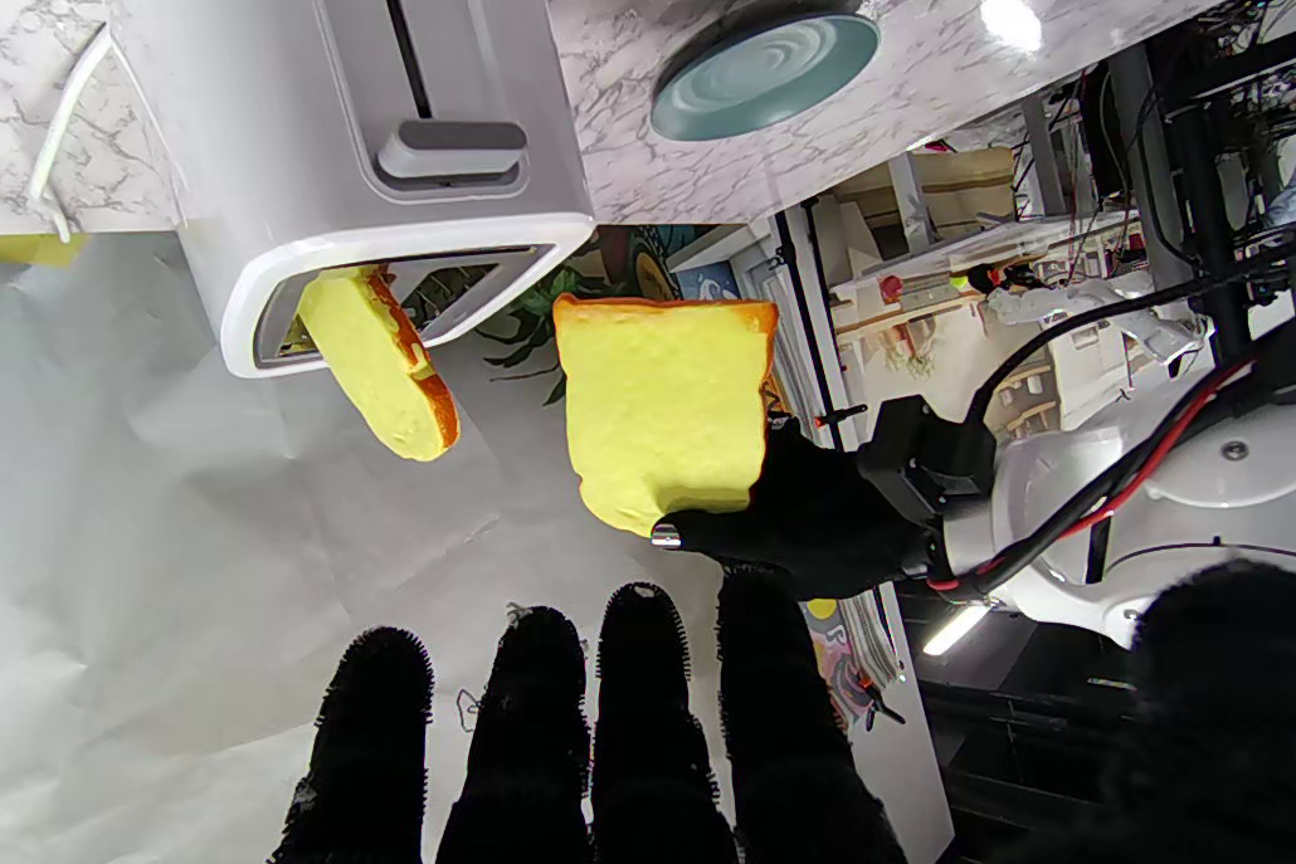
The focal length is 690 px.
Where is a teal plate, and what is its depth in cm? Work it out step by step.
Position in the image: (761, 77)
Edges: (651, 115), (878, 40)
Size in pixels = √((878 - 651)² + (115 - 40)²) = 239 px
Real size ≈ 18.0 cm
Depth = focal length × real size / size in pixels = 690 × 18.0 / 239 = 52.0 cm
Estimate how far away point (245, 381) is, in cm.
86.9
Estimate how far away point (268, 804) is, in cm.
74.6
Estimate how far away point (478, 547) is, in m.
0.948
